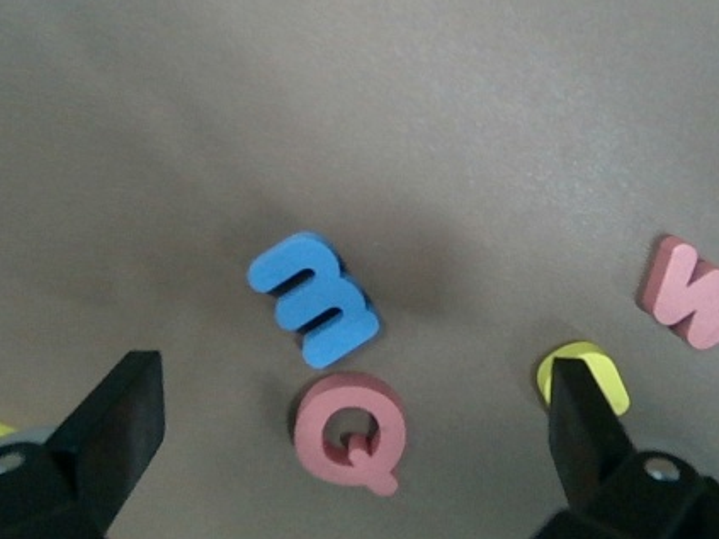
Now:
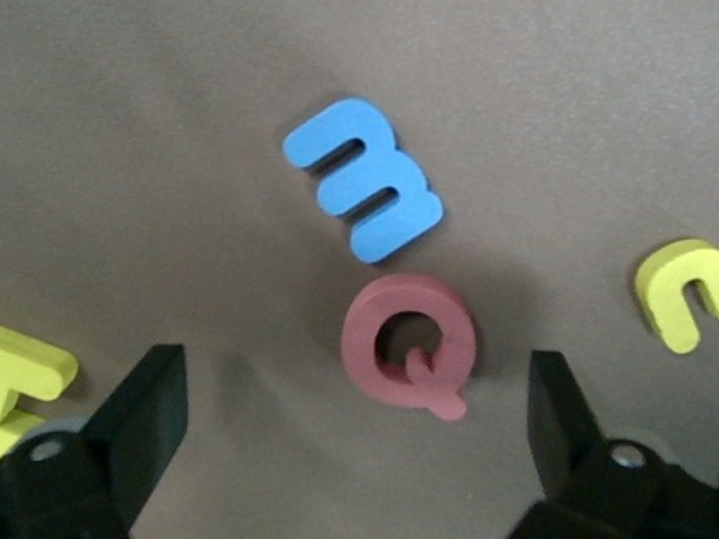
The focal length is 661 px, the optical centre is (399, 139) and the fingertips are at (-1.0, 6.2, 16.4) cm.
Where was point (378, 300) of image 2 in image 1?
[325, 397]
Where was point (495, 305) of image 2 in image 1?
[421, 399]
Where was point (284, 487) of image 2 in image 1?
out of view
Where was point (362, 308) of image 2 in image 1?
[312, 405]
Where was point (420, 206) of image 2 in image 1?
[360, 322]
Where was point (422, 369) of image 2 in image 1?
[362, 454]
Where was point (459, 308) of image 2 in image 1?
[392, 402]
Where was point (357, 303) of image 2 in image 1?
[307, 400]
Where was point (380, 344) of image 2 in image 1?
[327, 434]
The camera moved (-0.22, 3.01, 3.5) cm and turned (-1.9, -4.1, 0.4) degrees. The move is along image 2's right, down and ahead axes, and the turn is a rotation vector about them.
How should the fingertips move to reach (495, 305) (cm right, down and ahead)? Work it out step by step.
Match in image 1: (421, 399)
Lens distortion: small
With the camera's turn undone = (421, 399) rotated by (1.9, 4.1, -0.4) degrees = (470, 375)
Parallax in y = 375 - 305 = 70 px
Pixels from centre = 375 - 139 = 236 px
Depth = (focal length * move down - pixels from centre * move ahead) / parallax = (661 * 3.01 - 236 * 3.5) / 70 = (1989.61 - 826) / 70 = 1163.61 / 70 = 16.6 cm
Right of the camera = (x - centre x) * depth / focal length = (495 - 399) * 16.6 / 661 = 2.4 cm
Down from the camera = (y - centre y) * depth / focal length = (305 - 139) * 16.6 / 661 = 4.2 cm
Offset = (right, down, depth) - fingertips = (2.4, 4.2, 16.6) - (-1.0, 6.2, 16.4) = (3.4, -2.0, 0.2) cm
If I closed now, would that point be between the fingertips? no
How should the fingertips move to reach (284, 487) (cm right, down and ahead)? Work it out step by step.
Match in image 1: out of view, so can't triangulate
Estimated depth ≈ 17.2 cm
Right of the camera = (x - centre x) * depth / focal length = (284 - 399) * 17.2 / 661 = -3.0 cm
Down from the camera = (y - centre y) * depth / focal length = (487 - 139) * 17.2 / 661 = 9.1 cm
Offset = (right, down, depth) - fingertips = (-3.0, 9.1, 17.2) - (-1.0, 6.2, 16.4) = (-2.0, 2.9, 0.8) cm
If I closed now, would that point be between the fingertips? no
